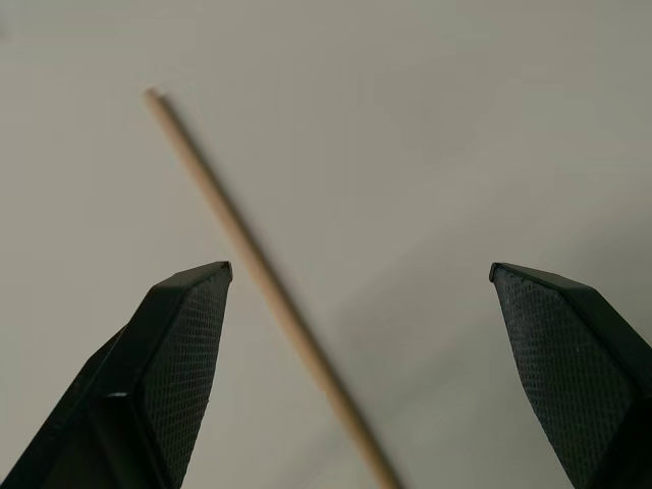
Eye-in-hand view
Comparing the spot at pixel (144,464) and the spot at pixel (269,262), the smaller distance from the camera belongs to the spot at pixel (144,464).
The depth offset of the spot at pixel (249,264) relative to the spot at pixel (119,336) is one hundred eleven millimetres.
In this image, the depth of the spot at pixel (585,356) is roughly sixty-seven millimetres.
The distance between the camera and the spot at pixel (581,393) comes out to sixty-eight millimetres.
